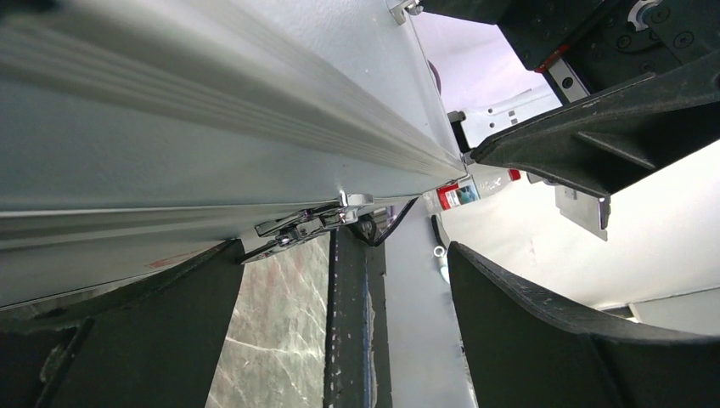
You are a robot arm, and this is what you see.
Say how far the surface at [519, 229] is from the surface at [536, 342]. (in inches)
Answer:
The distance is about 61.9 inches.
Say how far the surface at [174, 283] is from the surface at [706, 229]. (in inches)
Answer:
The distance is about 85.9 inches.
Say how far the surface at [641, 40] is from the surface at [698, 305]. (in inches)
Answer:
The distance is about 105.2 inches.
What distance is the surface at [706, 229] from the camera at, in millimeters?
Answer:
1597 millimeters.
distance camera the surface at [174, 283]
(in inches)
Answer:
It's about 3.7 inches away.
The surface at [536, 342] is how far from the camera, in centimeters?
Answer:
7.5 centimeters from the camera.
